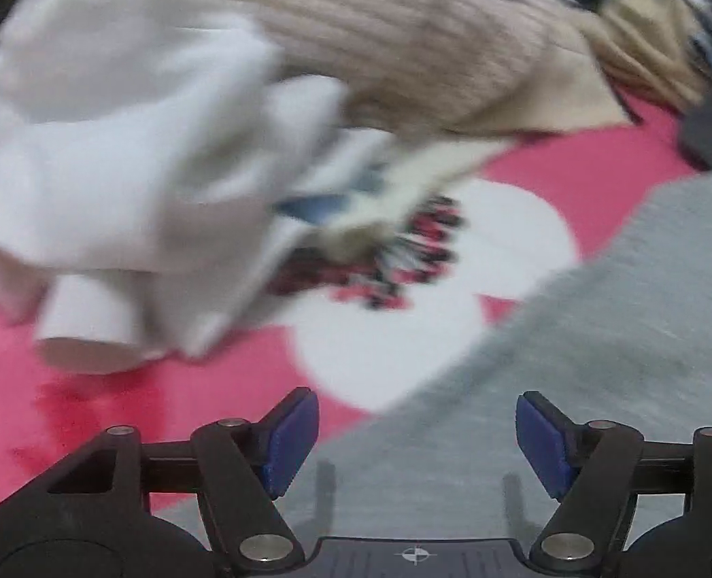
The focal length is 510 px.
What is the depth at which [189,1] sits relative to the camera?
218 millimetres

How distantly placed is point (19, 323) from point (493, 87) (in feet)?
1.15

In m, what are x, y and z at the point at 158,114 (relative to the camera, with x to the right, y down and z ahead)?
(-0.094, -0.080, 0.217)

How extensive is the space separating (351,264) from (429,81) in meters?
0.14

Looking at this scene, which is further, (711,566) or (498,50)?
(498,50)

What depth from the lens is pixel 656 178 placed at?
31.2 cm

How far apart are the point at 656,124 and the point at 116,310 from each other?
0.42m

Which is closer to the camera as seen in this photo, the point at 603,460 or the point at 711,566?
the point at 711,566

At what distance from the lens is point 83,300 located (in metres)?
0.22

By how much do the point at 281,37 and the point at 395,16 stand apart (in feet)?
0.23

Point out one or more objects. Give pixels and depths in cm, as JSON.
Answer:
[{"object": "grey garment", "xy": [687, 324], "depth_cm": 20.6}]

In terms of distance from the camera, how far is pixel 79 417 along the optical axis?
0.23 metres

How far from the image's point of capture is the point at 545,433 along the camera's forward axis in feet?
0.36

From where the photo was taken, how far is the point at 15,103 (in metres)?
0.28

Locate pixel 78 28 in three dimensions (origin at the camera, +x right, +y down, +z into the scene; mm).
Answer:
(-158, -141, 226)

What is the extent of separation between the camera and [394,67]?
303 millimetres

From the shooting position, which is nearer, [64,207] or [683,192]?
[64,207]

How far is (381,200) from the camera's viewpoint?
0.30 metres
